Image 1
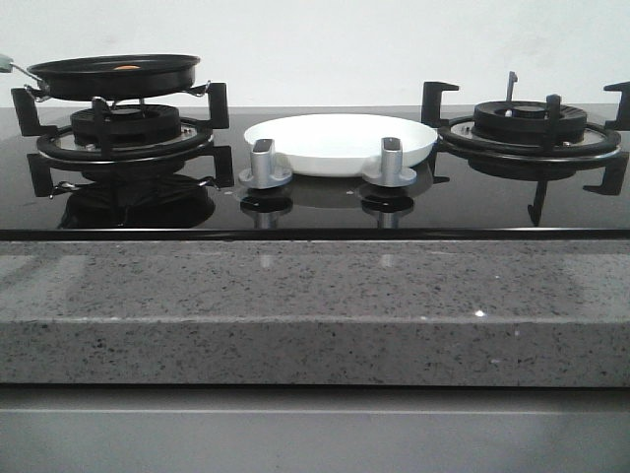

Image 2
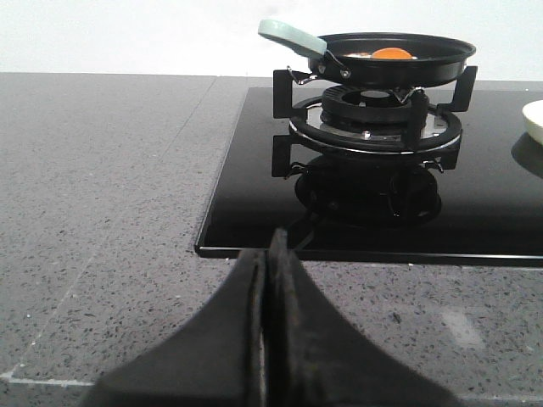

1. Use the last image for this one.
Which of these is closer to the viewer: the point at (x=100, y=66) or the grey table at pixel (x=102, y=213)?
the grey table at pixel (x=102, y=213)
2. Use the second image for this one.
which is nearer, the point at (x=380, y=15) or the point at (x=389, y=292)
the point at (x=389, y=292)
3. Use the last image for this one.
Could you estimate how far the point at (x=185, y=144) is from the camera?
41.7 cm
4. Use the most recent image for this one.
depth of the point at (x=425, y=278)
23.3 cm
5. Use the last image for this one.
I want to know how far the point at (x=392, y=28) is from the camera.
67.0 cm
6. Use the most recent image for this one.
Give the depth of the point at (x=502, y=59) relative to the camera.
68.9 cm
